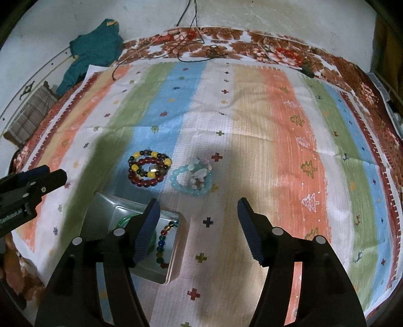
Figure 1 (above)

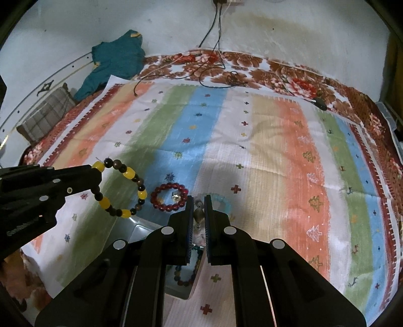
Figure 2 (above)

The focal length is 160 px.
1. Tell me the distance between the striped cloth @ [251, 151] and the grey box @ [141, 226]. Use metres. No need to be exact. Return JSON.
{"result_m": 0.29}
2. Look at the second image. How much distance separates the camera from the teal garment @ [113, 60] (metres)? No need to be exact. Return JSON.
{"result_m": 0.67}
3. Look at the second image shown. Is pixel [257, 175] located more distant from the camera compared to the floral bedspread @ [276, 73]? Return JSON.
{"result": false}
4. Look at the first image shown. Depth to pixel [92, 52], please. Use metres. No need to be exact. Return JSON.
{"result_m": 0.54}
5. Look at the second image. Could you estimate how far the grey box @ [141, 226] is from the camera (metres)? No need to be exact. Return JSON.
{"result_m": 0.25}
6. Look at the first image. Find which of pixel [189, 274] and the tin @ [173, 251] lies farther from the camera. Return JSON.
{"result": "pixel [189, 274]"}
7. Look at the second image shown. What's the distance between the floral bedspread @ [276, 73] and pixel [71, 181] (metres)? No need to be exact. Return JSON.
{"result_m": 0.87}
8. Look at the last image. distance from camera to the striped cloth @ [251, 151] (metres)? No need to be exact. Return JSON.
{"result_m": 0.36}
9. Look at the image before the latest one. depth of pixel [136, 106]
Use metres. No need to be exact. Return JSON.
{"result_m": 0.39}
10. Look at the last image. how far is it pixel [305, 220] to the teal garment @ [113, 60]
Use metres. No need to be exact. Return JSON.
{"result_m": 1.14}
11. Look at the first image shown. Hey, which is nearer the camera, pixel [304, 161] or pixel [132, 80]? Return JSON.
{"result": "pixel [304, 161]"}
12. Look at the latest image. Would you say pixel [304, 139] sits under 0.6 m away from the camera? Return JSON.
{"result": true}
